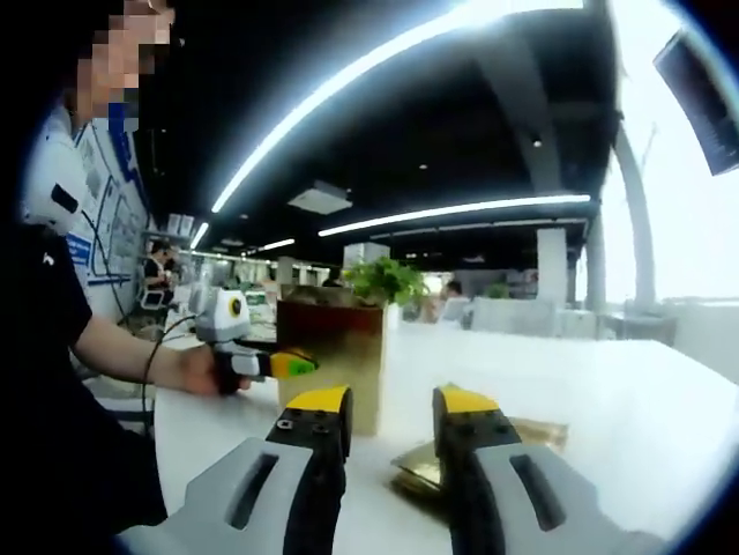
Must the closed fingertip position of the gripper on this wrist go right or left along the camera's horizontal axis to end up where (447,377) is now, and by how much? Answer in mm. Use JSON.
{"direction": "right", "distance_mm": 112}

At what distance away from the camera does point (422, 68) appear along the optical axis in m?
1.666

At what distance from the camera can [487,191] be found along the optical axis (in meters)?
3.807

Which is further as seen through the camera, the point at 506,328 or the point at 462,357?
the point at 506,328

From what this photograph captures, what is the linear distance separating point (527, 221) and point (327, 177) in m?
4.308

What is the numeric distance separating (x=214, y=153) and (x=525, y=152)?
4.569 m

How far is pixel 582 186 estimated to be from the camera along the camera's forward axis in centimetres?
305.3

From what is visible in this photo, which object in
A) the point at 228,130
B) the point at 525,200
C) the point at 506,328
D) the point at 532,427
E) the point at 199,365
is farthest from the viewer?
the point at 525,200

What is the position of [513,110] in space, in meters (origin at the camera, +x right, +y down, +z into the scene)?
(1.348, -1.807, 1.952)

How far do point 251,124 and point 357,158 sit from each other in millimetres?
1630

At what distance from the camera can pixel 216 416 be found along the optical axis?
20.8 centimetres

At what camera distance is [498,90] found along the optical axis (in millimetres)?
1738

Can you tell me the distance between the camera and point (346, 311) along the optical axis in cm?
25.3

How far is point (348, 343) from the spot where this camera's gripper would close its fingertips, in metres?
0.137

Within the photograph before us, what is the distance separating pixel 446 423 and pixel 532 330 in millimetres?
1218

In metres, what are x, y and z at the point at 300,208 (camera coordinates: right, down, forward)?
(-1.803, -1.403, 4.673)

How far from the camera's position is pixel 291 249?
16.919 ft

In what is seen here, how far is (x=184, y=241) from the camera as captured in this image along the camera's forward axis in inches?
170.08

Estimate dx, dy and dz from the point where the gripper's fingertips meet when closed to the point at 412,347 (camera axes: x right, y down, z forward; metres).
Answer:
(0.064, 0.166, 0.623)

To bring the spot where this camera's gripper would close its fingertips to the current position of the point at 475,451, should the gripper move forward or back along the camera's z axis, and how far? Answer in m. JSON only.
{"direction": "back", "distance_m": 0.071}

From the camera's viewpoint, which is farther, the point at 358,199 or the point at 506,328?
the point at 358,199

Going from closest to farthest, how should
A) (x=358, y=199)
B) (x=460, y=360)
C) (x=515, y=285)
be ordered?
(x=460, y=360) < (x=358, y=199) < (x=515, y=285)

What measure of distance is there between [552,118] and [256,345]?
3.316 metres

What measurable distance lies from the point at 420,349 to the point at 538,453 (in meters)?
0.708

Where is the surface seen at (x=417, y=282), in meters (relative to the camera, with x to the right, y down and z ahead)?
(0.123, 0.023, 1.052)

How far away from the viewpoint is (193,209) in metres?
4.466

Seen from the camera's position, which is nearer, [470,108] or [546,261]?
[470,108]
